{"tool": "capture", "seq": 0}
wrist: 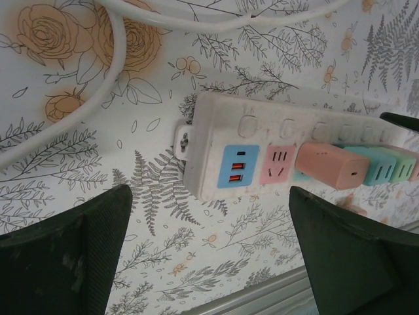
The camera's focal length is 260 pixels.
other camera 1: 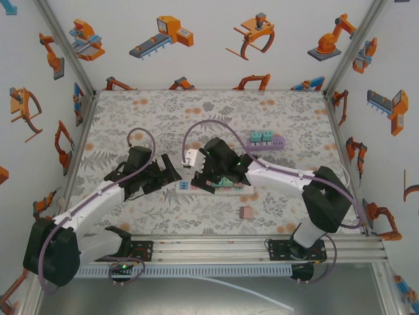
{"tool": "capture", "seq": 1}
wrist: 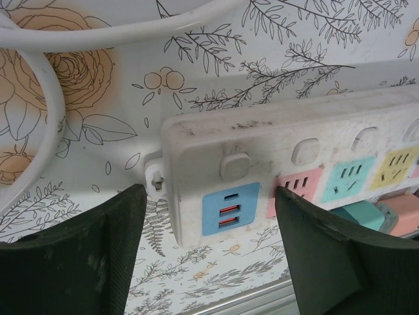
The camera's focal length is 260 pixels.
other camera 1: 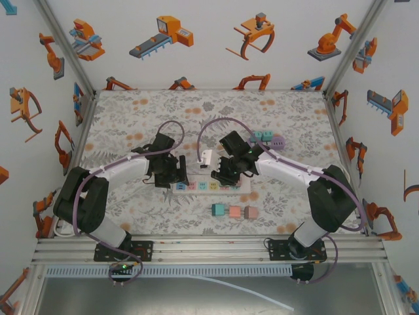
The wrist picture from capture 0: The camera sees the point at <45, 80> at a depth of 140 mm.
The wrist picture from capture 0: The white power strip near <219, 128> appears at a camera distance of 172 mm.
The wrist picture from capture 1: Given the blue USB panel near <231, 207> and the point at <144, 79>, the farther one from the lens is the blue USB panel near <231, 207>.
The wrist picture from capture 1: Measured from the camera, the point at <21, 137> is 115 mm away.
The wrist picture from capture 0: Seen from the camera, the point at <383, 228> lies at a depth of 84 mm.
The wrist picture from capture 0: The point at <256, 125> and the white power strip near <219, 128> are 33 mm apart.
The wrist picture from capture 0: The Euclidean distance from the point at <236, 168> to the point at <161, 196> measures 63 mm.
